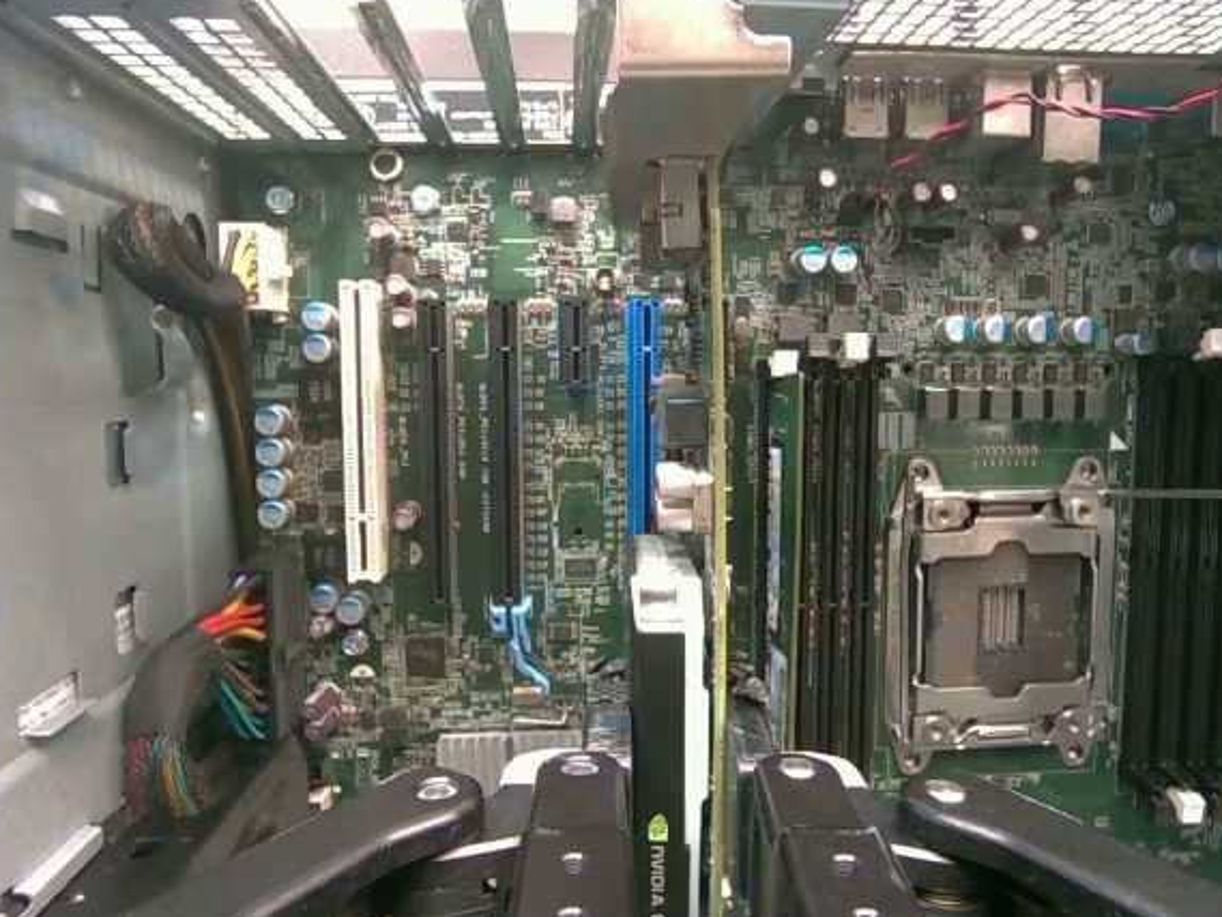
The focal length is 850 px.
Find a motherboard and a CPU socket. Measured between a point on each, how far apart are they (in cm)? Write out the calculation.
Motherboard: pixel (980, 344), depth ≈ 26.4 cm
CPU socket: pixel (999, 572), depth ≈ 26.8 cm
Gap across the image ≈ 7.2 cm
Depth gap = 26.8 - 26.4 = 0.4 cm
Total distance = √(gap across the image² + depth gap²) = √(7.2² + 0.4²) = 7.2 cm
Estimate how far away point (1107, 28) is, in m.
0.208
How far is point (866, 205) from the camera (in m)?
0.244
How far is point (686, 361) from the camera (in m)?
0.257
